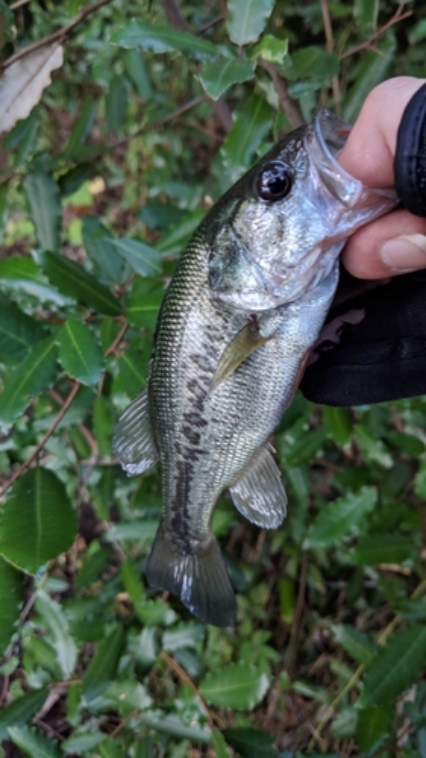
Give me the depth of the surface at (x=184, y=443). 13.8 inches
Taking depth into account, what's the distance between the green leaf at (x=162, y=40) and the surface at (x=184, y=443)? 6.8 inches
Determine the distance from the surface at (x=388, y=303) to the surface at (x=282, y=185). 2.8 inches
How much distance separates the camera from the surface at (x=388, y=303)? 13.6 inches
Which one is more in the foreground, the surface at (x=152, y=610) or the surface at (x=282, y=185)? the surface at (x=282, y=185)
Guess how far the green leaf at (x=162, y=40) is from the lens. 13.2 inches
